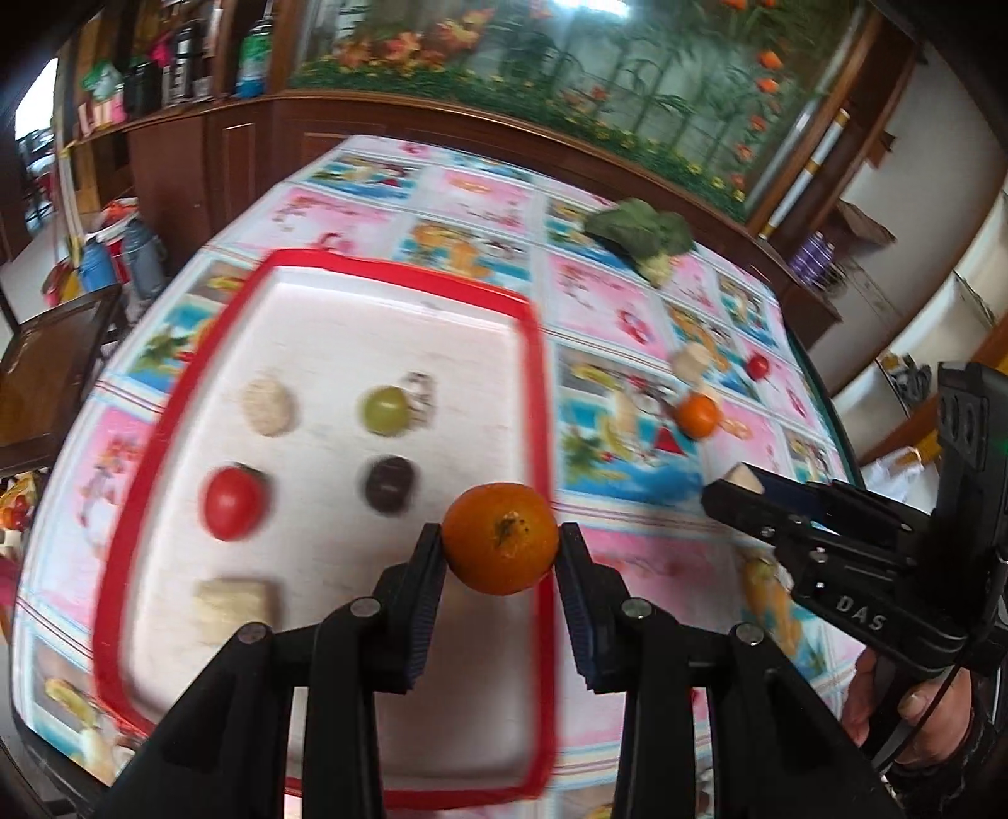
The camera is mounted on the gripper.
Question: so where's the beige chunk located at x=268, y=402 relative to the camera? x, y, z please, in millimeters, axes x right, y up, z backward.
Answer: (-113, 16, -166)

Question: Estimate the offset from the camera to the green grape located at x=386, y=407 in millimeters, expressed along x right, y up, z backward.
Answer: (-56, 13, -187)

